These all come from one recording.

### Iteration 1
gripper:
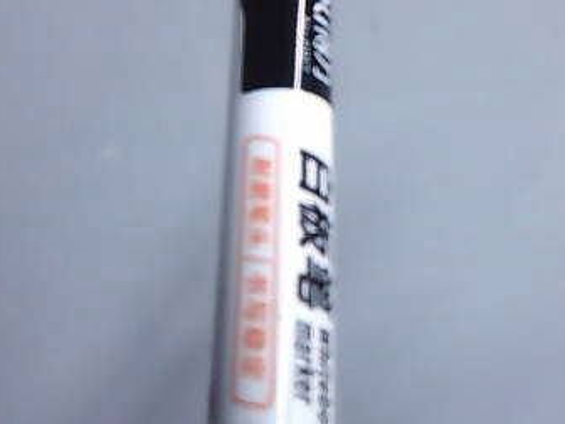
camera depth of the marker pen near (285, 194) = 0.09 m
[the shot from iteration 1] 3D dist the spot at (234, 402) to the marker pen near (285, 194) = 0.02 m

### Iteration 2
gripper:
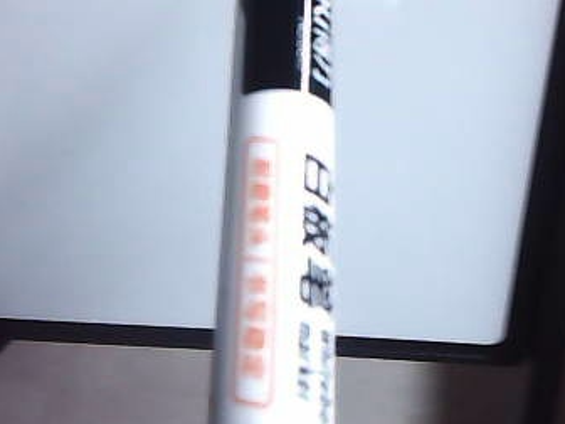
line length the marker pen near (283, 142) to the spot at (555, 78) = 0.33 m
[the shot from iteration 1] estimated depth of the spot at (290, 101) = 0.09 m
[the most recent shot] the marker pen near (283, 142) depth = 0.09 m
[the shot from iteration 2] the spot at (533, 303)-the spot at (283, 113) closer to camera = the spot at (283, 113)
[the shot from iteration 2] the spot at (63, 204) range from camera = 0.45 m
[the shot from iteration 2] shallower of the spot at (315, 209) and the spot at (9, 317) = the spot at (315, 209)
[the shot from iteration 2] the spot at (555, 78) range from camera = 0.38 m
